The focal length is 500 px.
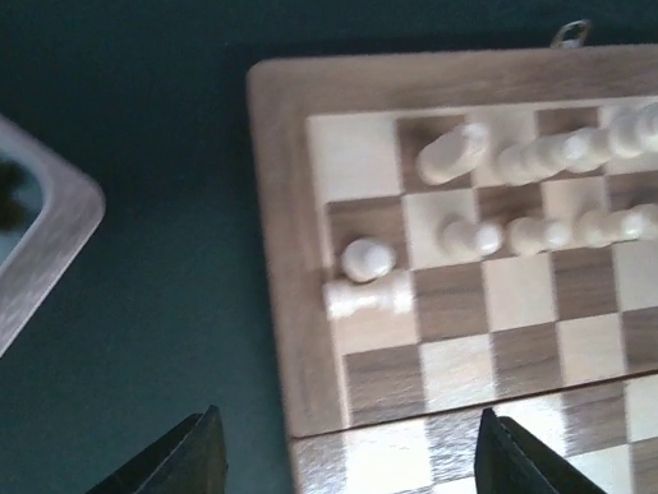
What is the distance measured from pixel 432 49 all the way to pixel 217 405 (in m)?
0.182

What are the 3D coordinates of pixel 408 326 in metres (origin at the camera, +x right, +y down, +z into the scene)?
(0.031, 0.031, 0.196)

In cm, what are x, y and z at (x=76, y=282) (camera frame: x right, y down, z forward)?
(-10.1, 1.4, 20.3)

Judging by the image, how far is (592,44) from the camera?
237 mm

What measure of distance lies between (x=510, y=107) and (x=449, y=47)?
44 mm

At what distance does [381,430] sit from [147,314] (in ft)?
0.346

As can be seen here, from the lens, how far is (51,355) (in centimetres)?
20.1

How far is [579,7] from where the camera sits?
0.776 feet

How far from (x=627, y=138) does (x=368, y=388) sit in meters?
0.131

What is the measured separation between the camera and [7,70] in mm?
201

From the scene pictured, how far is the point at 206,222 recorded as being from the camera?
21.1 centimetres

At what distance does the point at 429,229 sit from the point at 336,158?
1.81 inches

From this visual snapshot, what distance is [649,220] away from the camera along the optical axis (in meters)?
0.202

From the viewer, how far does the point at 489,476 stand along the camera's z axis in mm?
85

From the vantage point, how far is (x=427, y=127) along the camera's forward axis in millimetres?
199

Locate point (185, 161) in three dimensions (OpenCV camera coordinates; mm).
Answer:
(-59, -35, 210)

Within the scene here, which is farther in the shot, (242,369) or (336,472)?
(242,369)

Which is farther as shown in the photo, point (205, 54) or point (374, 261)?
point (205, 54)

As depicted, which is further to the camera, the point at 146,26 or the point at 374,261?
the point at 146,26

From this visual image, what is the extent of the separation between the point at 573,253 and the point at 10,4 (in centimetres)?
24.6

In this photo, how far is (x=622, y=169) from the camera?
0.212 meters
